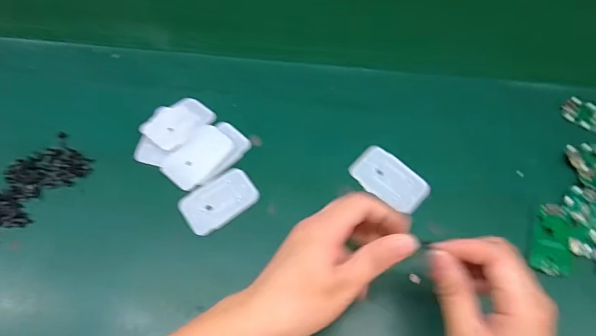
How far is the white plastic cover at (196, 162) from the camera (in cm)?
41.7
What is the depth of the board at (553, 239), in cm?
36.7
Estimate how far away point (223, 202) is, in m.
0.399
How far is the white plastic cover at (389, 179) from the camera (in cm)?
40.6
